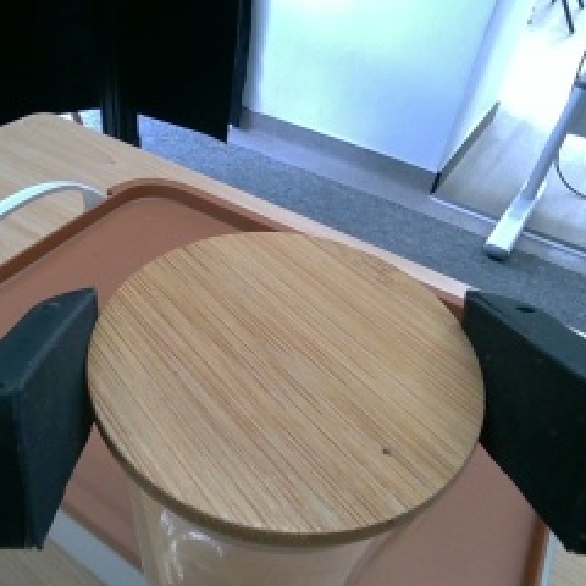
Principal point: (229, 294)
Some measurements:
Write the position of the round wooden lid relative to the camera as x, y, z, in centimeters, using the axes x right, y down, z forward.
0.8, 1.2, 7.4
